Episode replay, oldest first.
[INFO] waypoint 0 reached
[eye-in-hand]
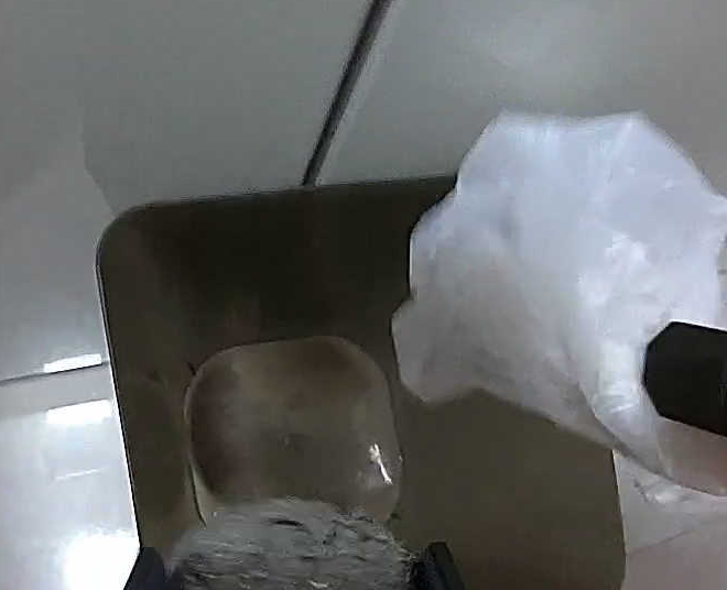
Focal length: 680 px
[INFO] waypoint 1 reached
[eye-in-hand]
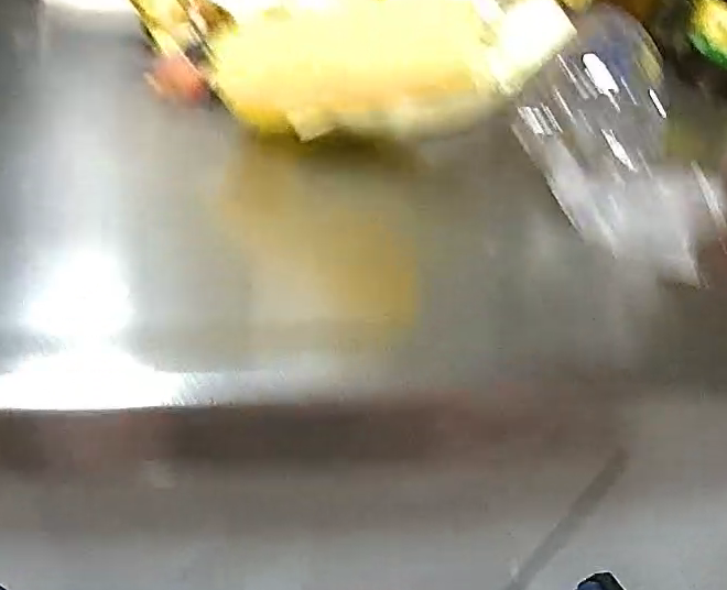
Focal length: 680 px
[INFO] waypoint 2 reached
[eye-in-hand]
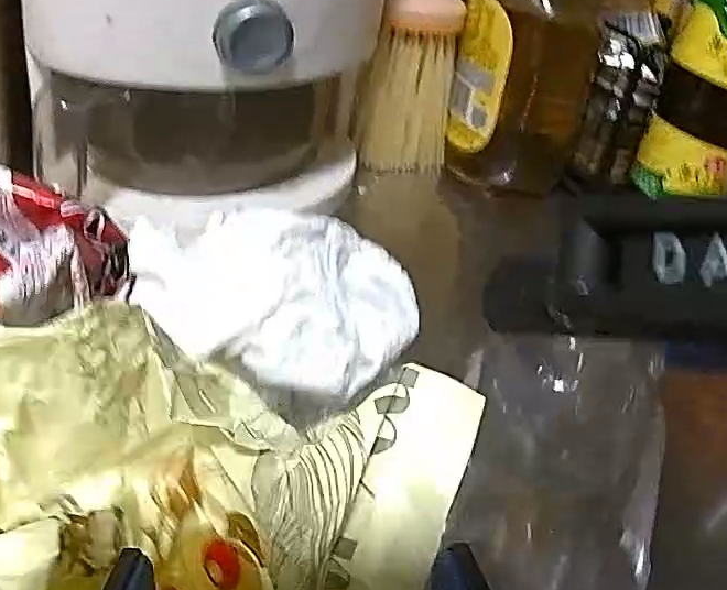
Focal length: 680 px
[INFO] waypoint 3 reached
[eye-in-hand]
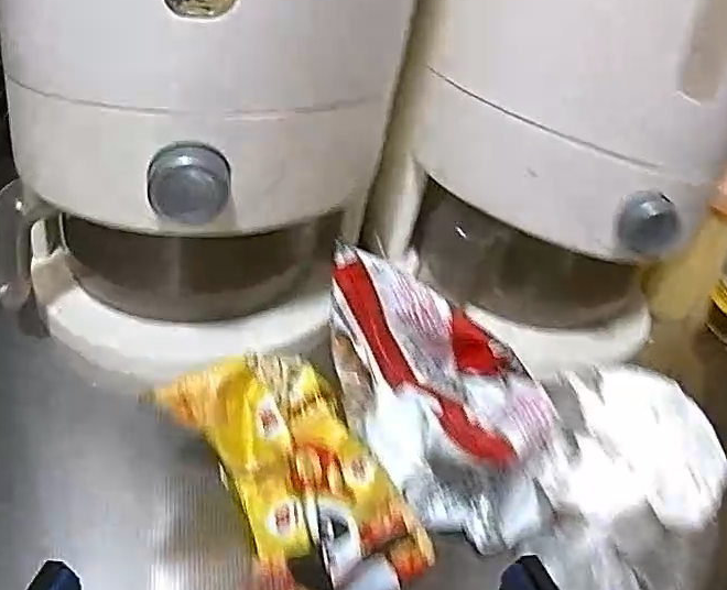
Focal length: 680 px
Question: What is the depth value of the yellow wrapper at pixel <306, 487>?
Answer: About 7.8 inches.

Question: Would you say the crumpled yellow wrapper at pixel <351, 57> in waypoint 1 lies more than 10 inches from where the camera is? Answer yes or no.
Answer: No.

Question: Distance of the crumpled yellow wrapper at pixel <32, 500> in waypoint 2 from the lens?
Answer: About 4.1 inches.

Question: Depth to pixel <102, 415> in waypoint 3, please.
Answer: About 9.7 inches.

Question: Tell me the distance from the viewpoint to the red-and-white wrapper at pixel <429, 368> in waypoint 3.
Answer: About 9.2 inches.

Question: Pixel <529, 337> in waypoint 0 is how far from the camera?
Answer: About 5.4 inches.

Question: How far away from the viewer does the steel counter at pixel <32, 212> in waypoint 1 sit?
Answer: About 8.4 inches.

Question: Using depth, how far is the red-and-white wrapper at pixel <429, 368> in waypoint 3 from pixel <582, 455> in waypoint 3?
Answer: About 2.4 inches.

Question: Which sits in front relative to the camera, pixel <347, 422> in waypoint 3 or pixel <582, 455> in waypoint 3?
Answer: Pixel <582, 455> in waypoint 3.

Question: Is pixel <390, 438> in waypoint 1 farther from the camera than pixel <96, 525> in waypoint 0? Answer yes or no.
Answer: No.

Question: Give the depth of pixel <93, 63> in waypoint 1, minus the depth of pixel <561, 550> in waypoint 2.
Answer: 5.1 inches.

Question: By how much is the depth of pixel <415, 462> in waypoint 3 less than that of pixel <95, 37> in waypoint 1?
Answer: 4.3 inches.

